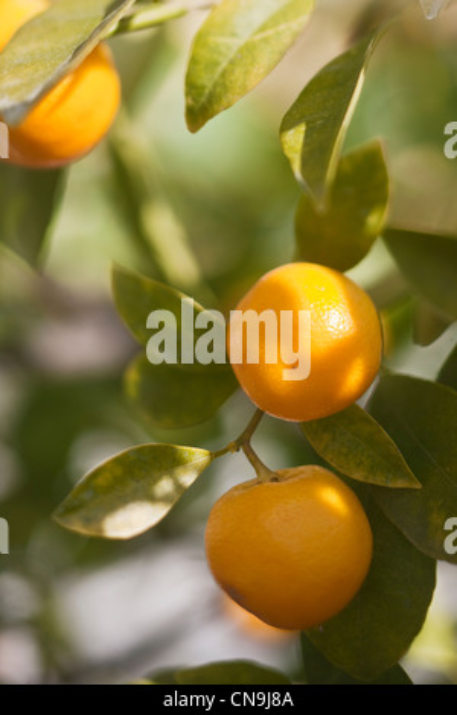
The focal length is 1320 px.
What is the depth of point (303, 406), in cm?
31.5
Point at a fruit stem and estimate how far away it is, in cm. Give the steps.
Position in the image: (249, 449)
Edges: (244, 429), (262, 481)
Size in pixels = √((262 - 244)² + (481 - 429)²) = 55 px
True size ≈ 1.4 cm
Depth = focal length × true size / size in pixels = 1320 × 1.4 / 55 = 33.6 cm
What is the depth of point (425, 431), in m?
0.33
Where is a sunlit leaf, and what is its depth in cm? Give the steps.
Position in the image: (325, 119)
Edges: (300, 183), (372, 34)
Size in pixels = √((372 - 300)² + (183 - 34)²) = 165 px
True size ≈ 3.8 cm
Depth = focal length × true size / size in pixels = 1320 × 3.8 / 165 = 30.4 cm
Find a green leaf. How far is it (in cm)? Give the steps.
Position in the image: (381, 607)
Edges: (352, 676), (409, 542)
Size in pixels = √((409 - 352)² + (676 - 542)²) = 146 px
True size ≈ 3.6 cm
Depth = focal length × true size / size in pixels = 1320 × 3.6 / 146 = 32.5 cm
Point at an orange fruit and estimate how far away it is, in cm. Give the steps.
Position in the image: (290, 546)
Edges: (206, 545), (372, 548)
Size in pixels = √((372 - 206)² + (548 - 545)²) = 166 px
True size ≈ 4.0 cm
Depth = focal length × true size / size in pixels = 1320 × 4.0 / 166 = 31.8 cm
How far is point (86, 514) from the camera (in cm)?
31.6
